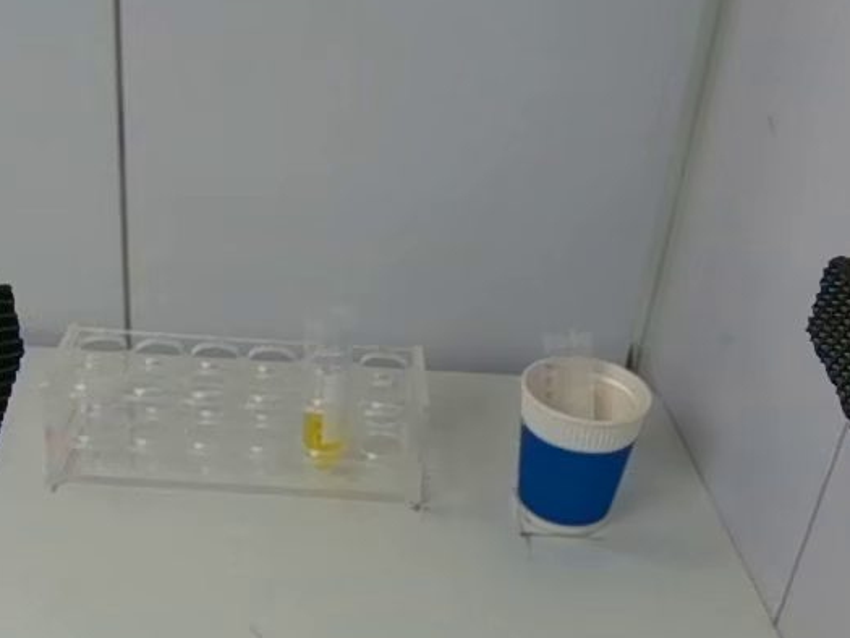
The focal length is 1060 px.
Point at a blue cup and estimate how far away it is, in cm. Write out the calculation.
Position in the image: (582, 394)
Endpoints: (580, 534), (588, 358)
Size in pixels = sqrt((588 - 580)^2 + (534 - 358)^2) = 176 px
Physical size: about 10.8 cm
Depth = focal length * physical size / size in pixels = 1060 * 10.8 / 176 = 65.0 cm
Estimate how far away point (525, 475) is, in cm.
65.1
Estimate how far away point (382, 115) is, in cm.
74.2
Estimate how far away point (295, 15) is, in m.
0.707
